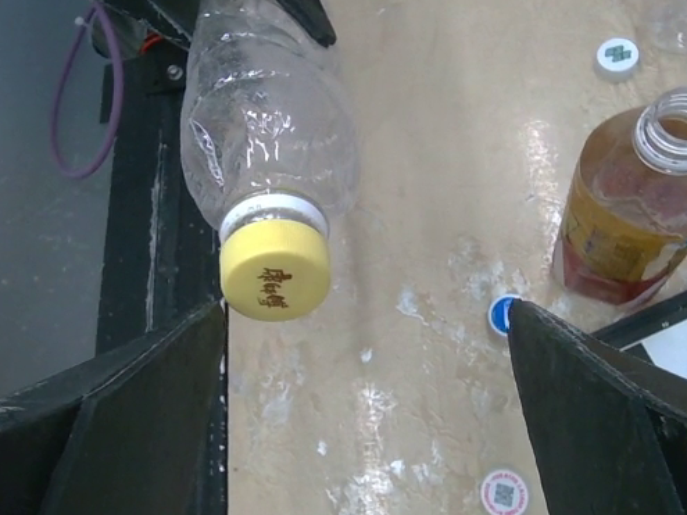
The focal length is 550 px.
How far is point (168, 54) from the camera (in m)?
0.503
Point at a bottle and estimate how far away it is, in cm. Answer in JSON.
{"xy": [652, 181], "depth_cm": 22.1}
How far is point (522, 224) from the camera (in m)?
0.388
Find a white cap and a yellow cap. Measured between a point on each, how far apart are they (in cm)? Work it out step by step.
White cap: pixel (618, 58), depth: about 39.6 cm
Yellow cap: pixel (272, 260), depth: about 14.2 cm
Gap in the image plane: about 25.1 cm
Depth gap = 39.6 - 14.2 = 25.4 cm
Distance = sqrt(gap in the image plane^2 + depth gap^2) = sqrt(25.1^2 + 25.4^2) = 35.7 cm
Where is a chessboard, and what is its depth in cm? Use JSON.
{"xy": [673, 336], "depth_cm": 32.5}
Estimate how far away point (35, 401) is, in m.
0.080
